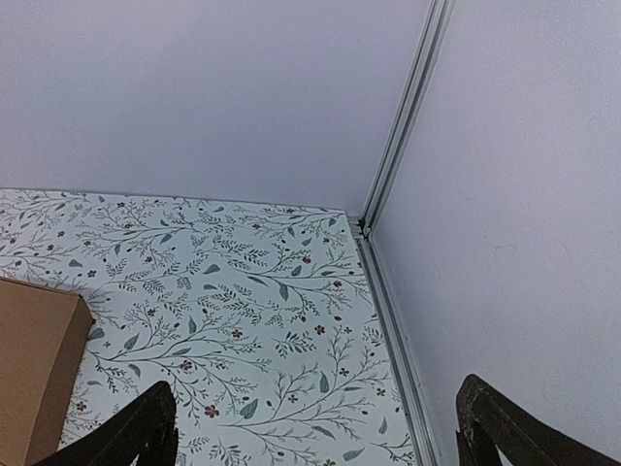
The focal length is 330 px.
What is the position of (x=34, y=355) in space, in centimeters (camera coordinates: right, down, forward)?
(-34.8, 15.6, 29.2)

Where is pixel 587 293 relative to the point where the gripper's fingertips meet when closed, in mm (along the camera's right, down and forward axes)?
(256, 6, 137)

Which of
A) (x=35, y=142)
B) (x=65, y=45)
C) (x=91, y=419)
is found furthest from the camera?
(x=35, y=142)

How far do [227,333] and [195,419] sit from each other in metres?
0.141

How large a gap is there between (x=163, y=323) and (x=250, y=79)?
1.417ft

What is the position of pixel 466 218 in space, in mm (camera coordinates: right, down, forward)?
(218, -17, 433)

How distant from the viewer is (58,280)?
45.0 cm

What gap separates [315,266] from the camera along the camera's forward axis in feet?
1.976

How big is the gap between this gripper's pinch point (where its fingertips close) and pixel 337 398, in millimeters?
370

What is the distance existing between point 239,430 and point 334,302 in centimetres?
26.4

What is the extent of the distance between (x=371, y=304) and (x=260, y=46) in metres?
0.485

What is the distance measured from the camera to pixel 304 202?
0.729 m

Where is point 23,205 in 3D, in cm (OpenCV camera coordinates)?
(-65.4, -5.8, 55.1)

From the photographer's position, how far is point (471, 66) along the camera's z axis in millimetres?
417

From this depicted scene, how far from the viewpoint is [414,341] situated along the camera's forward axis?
20.32 inches

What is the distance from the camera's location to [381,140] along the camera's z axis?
0.646m

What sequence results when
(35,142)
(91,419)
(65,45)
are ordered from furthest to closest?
(35,142)
(65,45)
(91,419)

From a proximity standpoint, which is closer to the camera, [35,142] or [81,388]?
[81,388]

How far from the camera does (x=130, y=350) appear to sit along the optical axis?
40.1 centimetres

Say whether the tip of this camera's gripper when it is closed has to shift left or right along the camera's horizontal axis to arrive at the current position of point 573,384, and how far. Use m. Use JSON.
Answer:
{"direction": "right", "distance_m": 0.250}

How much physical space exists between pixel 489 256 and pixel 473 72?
0.270 meters

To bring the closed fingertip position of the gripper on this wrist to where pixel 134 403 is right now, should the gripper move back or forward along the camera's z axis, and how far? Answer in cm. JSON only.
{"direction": "back", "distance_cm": 1.9}

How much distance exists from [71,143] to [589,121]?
0.843 metres

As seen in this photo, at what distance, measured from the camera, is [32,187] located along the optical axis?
0.596 meters

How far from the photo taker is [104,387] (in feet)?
1.142

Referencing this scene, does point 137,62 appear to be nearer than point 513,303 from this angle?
No

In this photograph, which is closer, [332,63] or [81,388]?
[81,388]
